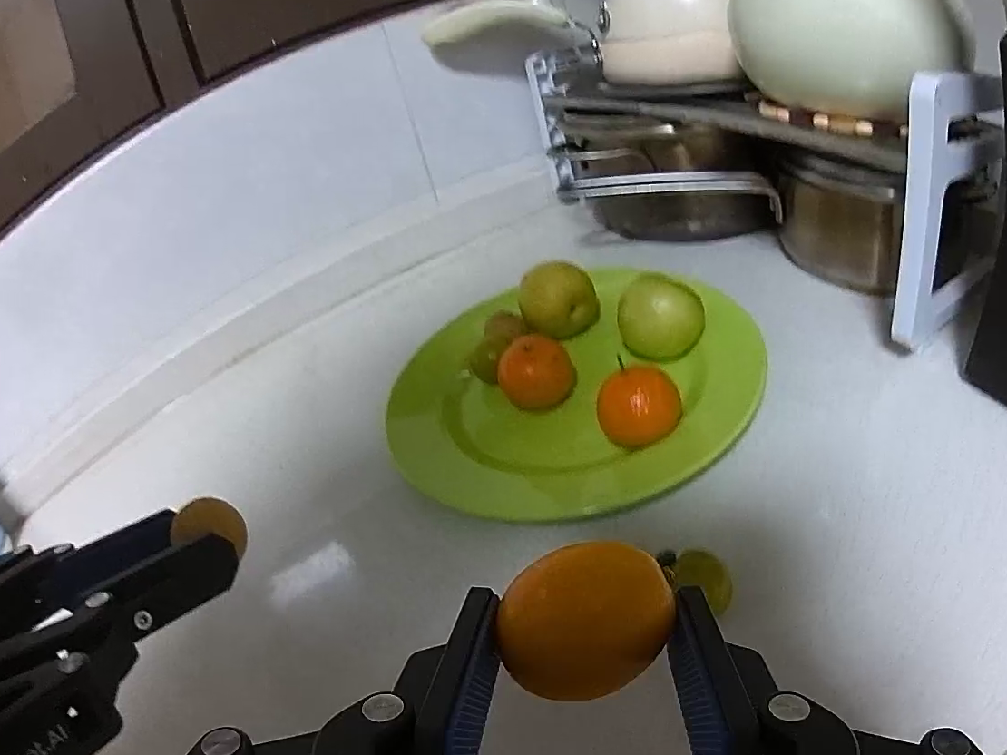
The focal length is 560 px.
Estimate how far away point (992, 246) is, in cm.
31.2
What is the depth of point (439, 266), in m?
0.504
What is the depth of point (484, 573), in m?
0.249
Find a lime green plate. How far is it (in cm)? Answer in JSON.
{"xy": [487, 459], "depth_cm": 29.0}
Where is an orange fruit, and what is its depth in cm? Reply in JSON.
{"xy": [588, 614], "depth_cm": 10.2}
